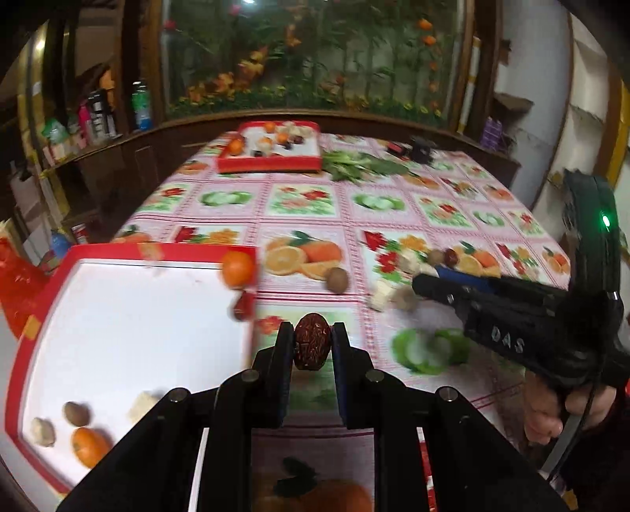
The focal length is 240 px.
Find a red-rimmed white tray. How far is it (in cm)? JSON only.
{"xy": [121, 324], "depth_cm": 17.1}
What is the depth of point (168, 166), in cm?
119.1
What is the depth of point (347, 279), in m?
0.227
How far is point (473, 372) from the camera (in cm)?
17.1
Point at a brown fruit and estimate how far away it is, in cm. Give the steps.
Location: (311, 347)
Opposite edges: (311, 370), (313, 312)
Span in the image = √((313 − 311)² + (370 − 312)²) = 58 px
Physical span ≈ 2.9 cm
Distance from the camera = focal length × physical span / span in the image = 240 × 2.9 / 58 = 12.0 cm
